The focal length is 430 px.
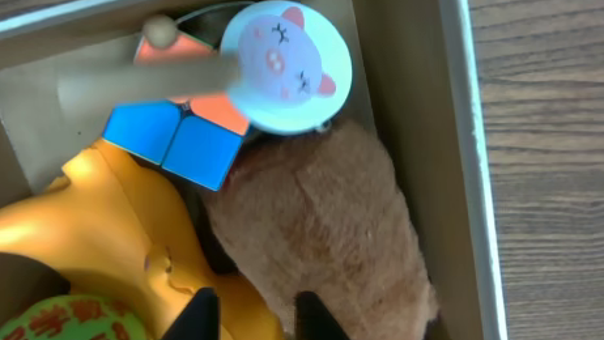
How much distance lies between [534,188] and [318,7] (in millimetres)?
154

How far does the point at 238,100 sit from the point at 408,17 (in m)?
0.06

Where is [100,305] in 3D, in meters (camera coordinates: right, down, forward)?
(-0.074, 0.049, 0.149)

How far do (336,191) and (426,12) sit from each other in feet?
0.21

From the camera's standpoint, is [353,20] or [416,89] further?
[353,20]

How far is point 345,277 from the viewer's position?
15.0 centimetres

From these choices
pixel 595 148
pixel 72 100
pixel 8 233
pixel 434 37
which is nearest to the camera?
pixel 434 37

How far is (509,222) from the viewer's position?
249 mm

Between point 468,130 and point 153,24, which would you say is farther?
point 153,24

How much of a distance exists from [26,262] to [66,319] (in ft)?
0.22

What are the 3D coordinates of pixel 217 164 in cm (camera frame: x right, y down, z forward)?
(-3.3, -0.2, 16.0)

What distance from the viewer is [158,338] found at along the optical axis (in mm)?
165

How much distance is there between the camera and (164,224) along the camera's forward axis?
168 mm

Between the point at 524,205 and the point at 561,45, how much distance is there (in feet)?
0.28

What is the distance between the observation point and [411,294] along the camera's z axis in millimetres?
154

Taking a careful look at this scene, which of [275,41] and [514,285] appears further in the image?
[514,285]

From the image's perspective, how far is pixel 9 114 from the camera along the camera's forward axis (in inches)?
7.72

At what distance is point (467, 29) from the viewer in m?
0.11

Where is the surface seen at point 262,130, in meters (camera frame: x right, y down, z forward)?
(-0.016, -0.016, 0.169)

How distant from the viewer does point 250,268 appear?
15.7 centimetres

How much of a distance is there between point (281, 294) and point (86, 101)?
134 mm

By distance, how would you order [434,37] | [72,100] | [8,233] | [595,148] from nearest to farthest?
1. [434,37]
2. [8,233]
3. [72,100]
4. [595,148]

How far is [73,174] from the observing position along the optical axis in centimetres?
15.6
